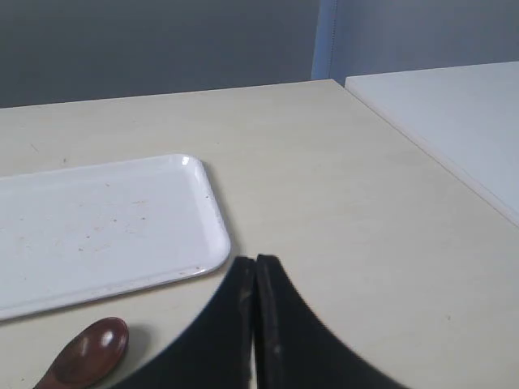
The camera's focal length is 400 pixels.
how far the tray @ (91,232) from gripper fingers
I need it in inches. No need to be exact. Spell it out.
twelve inches

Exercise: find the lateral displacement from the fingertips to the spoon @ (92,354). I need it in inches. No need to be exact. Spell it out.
left four inches

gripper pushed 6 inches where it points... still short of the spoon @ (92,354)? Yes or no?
no

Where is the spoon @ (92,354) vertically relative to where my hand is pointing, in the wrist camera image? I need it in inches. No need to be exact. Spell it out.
down five inches

